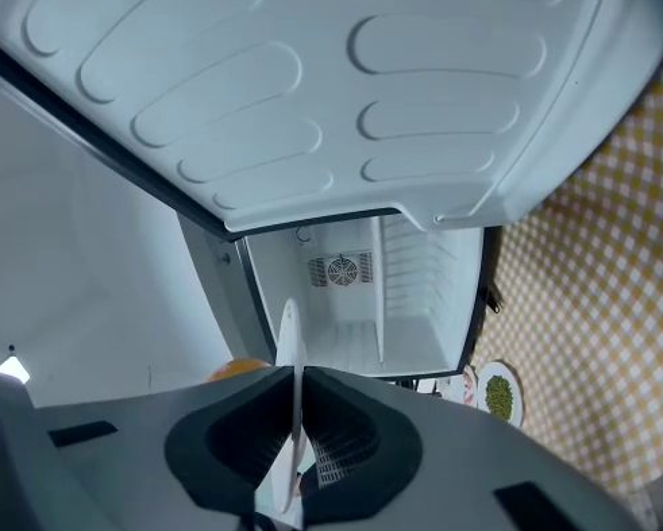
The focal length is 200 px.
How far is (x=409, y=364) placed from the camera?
1.443 feet

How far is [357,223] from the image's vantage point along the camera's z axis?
530 mm

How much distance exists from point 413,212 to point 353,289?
0.414 m

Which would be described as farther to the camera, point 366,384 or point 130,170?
point 130,170

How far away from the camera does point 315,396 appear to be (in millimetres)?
88

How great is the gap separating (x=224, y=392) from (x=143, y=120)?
19.7 cm

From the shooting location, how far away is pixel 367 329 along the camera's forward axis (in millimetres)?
569

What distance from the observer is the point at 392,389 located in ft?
0.254

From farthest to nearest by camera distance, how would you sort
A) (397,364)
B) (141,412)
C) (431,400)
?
(397,364) → (431,400) → (141,412)

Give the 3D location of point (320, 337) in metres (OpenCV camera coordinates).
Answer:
(-0.028, 0.204, 0.562)

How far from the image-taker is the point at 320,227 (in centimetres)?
53.9

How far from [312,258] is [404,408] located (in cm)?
52.4

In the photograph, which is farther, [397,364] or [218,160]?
[397,364]

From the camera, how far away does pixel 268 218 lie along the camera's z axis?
244 millimetres

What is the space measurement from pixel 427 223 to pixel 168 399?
0.824ft

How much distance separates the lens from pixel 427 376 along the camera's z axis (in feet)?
1.374

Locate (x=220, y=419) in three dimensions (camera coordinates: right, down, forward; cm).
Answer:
(-3.4, 5.0, 5.0)
